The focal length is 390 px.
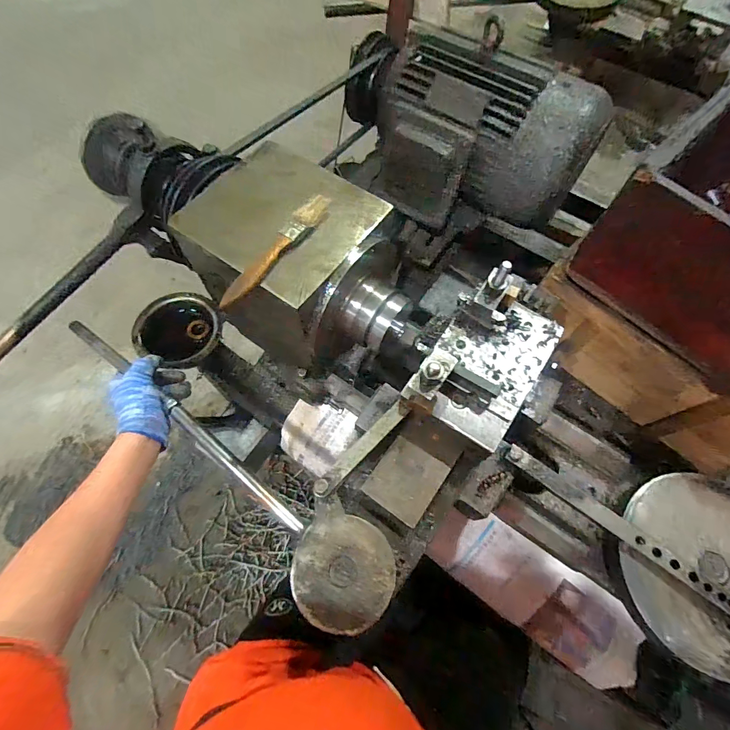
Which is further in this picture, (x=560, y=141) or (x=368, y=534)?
(x=560, y=141)

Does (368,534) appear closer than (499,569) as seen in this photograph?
Yes

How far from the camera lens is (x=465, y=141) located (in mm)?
491

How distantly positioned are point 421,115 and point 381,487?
0.47 metres

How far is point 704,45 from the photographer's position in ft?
2.56

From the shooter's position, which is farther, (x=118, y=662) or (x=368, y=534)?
(x=118, y=662)

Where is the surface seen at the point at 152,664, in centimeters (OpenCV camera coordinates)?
(-58.6, 82.5, 107.8)

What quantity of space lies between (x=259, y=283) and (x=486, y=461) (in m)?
0.31

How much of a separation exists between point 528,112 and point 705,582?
56.7cm

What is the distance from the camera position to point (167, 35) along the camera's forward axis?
79.7 cm

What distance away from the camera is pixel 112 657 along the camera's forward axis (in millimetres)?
1096

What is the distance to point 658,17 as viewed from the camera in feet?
2.82

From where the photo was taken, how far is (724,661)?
0.37m

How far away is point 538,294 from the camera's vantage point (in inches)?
19.44

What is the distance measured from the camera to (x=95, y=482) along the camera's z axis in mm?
388

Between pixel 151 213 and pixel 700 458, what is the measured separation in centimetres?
79.9

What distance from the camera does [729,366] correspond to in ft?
1.44

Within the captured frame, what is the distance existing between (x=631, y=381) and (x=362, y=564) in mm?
454

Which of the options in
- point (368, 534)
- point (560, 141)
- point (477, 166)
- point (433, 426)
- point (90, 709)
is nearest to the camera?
point (368, 534)

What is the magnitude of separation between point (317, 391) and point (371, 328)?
14.1cm

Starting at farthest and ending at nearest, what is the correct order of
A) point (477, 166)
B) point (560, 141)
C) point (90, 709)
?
point (90, 709) → point (477, 166) → point (560, 141)

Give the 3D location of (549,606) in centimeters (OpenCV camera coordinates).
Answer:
(23.6, 30.9, 50.0)

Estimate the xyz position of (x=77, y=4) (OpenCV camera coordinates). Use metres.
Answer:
(-0.464, -0.581, 0.631)
